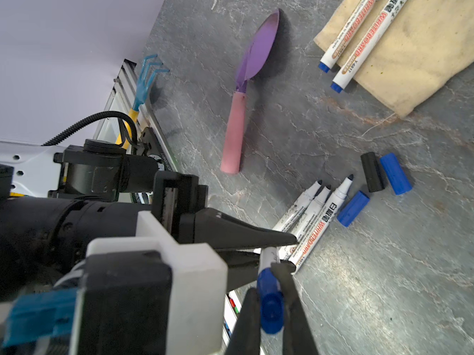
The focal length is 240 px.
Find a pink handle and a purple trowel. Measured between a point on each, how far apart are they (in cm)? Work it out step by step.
Pink handle: at (235, 122), depth: about 30.4 cm
Purple trowel: at (259, 49), depth: about 28.9 cm
Gap across the image: about 8.7 cm
Depth gap = 30.4 - 28.9 = 1.5 cm
Straight-line distance = sqrt(gap across the image^2 + depth gap^2) = sqrt(8.7^2 + 1.5^2) = 8.8 cm
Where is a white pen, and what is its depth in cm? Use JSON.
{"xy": [334, 202], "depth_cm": 23.3}
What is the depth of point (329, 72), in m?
0.26
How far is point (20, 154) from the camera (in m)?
0.29
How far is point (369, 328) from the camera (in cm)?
21.9
